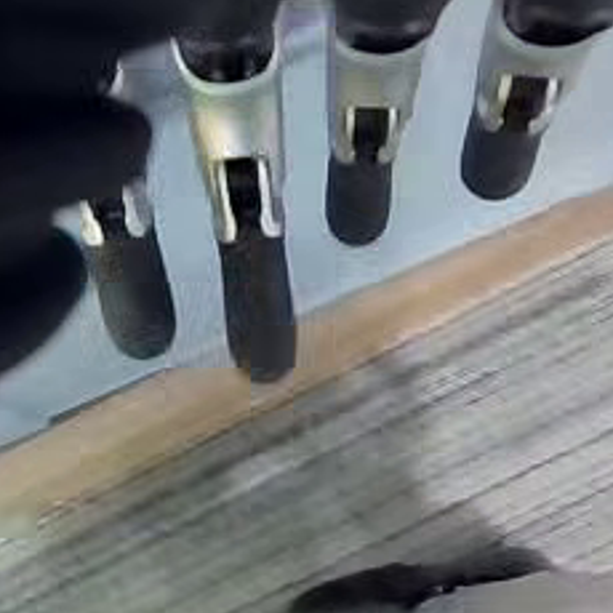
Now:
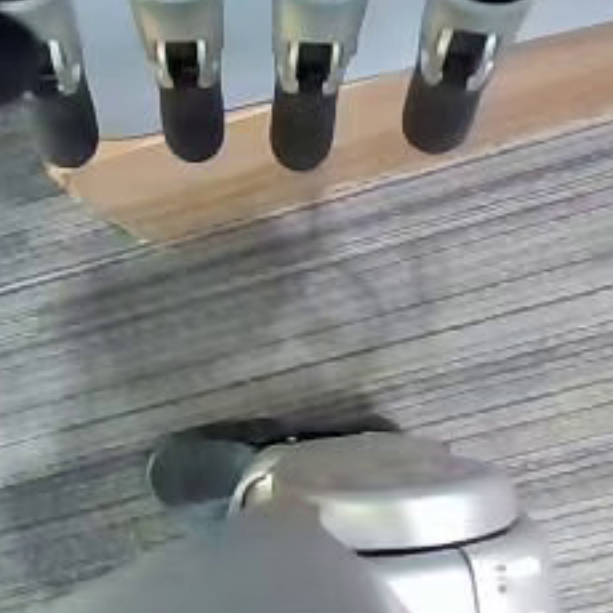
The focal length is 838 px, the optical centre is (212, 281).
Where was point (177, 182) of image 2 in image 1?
[58, 461]
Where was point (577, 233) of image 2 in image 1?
[491, 413]
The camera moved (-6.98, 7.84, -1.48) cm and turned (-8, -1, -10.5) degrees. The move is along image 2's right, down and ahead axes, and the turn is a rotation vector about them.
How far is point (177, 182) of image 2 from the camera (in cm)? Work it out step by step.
Same point in image 1: (58, 461)
Lens distortion: small
Without the rotation = (58, 461) rotated by (8, 1, 10.5) degrees = (57, 313)
Disparity in y = 313 - 182 = 131 px
Pixels from centre = 313 - 281 = 32 px
Depth = (focal length × move down - pixels from centre × move ahead) / disparity = (838 × 7.84 - 32 × (-1.48)) / 131 = (6569.92 - (-47.36)) / 131 = 6617.28 / 131 = 50.5 cm
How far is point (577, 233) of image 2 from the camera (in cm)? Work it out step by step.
Same point in image 1: (491, 413)
Lens distortion: small
Without the rotation = (491, 413) rotated by (8, 1, 10.5) degrees = (485, 345)
Disparity in y = 345 - 233 = 112 px
Pixels from centre = 345 - 281 = 64 px
Depth = (focal length × move down - pixels from centre × move ahead) / disparity = (838 × 7.84 - 64 × (-1.48)) / 112 = (6569.92 - (-94.72)) / 112 = 6664.64 / 112 = 59.5 cm
